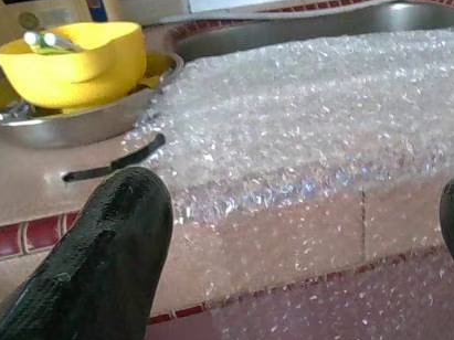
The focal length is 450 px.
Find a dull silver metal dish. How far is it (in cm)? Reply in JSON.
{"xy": [45, 129], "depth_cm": 29.5}
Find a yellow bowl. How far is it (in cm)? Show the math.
Position in the image: (95, 76)
Opposite edges: (10, 81), (145, 51)
Size in pixels = √((145 - 10)² + (81 - 51)²) = 138 px
Physical size ≈ 10.2 cm
Depth = focal length × physical size / size in pixels = 450 × 10.2 / 138 = 33.3 cm
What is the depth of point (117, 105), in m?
0.30
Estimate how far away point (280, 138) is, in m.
0.27
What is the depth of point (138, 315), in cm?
8.1
